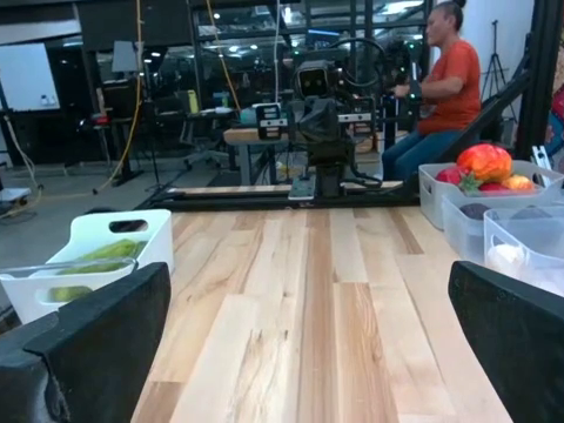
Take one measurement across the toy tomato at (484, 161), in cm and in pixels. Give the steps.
True size ≈ 5.8 cm
Edge pixels: (484, 145), (484, 181)
Size in pixels = 181 - 145 = 36 px
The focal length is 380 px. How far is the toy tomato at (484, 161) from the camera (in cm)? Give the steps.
Depth = focal length · true size / size in pixels = 380 · 5.8 / 36 = 61.2 cm
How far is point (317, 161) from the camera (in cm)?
74.2
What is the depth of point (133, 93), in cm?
382.6
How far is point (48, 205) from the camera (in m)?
4.01
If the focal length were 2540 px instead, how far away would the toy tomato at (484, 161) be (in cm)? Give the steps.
Depth = focal length · true size / size in pixels = 2540 · 5.8 / 36 = 409.2 cm
